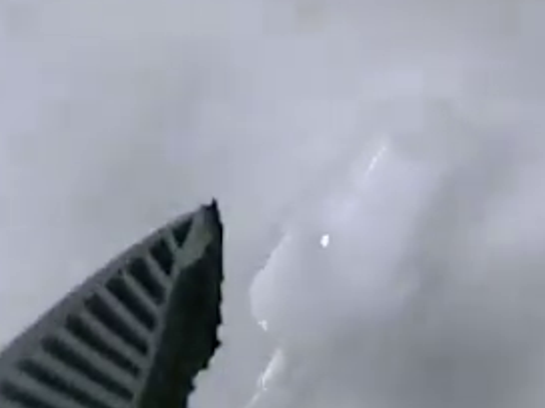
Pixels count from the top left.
Out of pixel [463, 85] and pixel [393, 305], which one is the farther away?
pixel [393, 305]
Out of pixel [1, 173] and pixel [427, 3], which one is the farther away?
pixel [1, 173]
Out of pixel [467, 53] and pixel [431, 385], which one is the farther away?
pixel [431, 385]
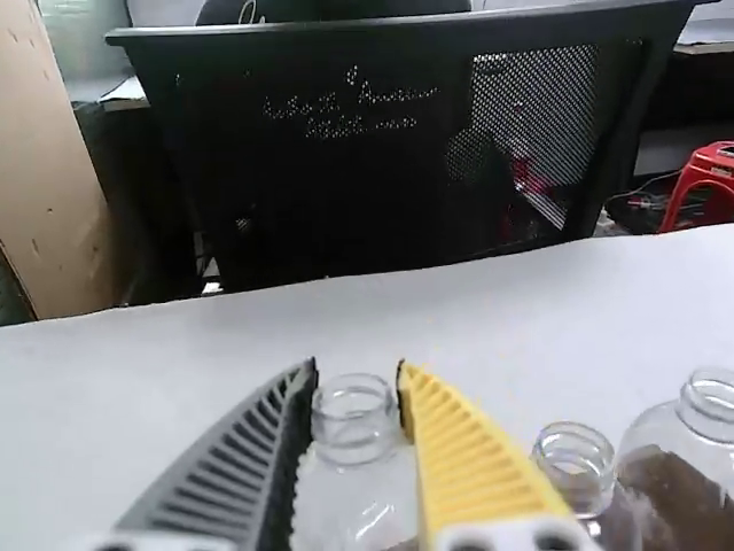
Out of pixel [203, 194] and pixel [248, 40], which one is the farther away?
pixel [203, 194]
Out of pixel [678, 319] and pixel [333, 220], which one is the farther away?
pixel [333, 220]
Out of pixel [82, 201] and pixel [479, 286], which one is the farther away?
pixel [82, 201]
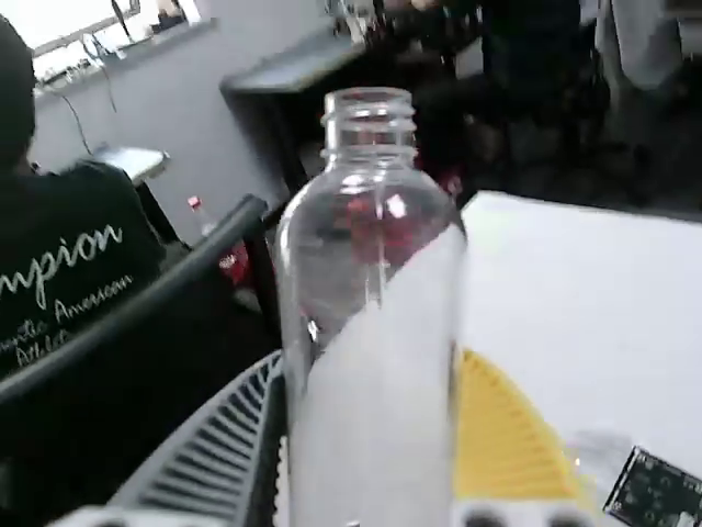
Out of pixel [224, 213] and pixel [139, 225], which one is the farther away?
pixel [224, 213]
Out of pixel [125, 204] and pixel [531, 360], which one is the farther away?
pixel [125, 204]
Out of pixel [554, 104] and pixel [675, 286], which one is the farther away?
pixel [554, 104]
